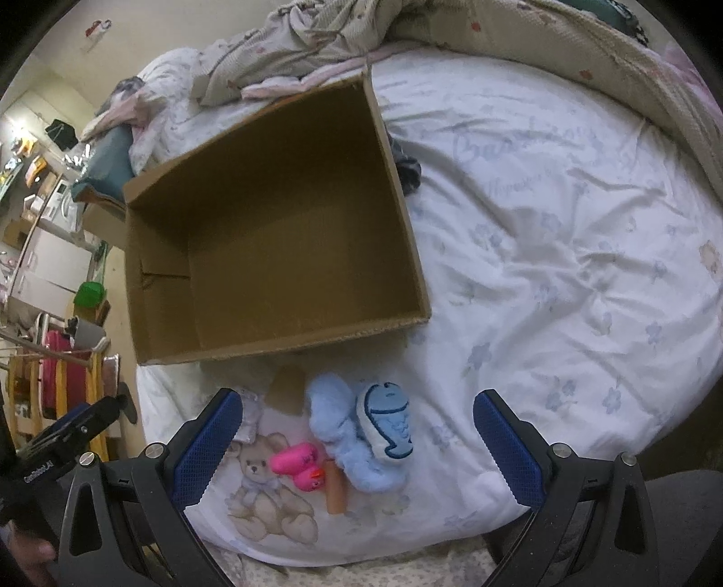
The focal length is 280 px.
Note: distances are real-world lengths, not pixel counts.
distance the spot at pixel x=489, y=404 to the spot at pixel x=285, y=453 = 181 mm
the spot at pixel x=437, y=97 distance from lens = 310 mm
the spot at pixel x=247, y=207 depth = 290 mm
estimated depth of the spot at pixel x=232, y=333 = 297 mm
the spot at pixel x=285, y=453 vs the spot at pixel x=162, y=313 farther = The spot at pixel x=162, y=313
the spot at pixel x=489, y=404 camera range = 92 mm
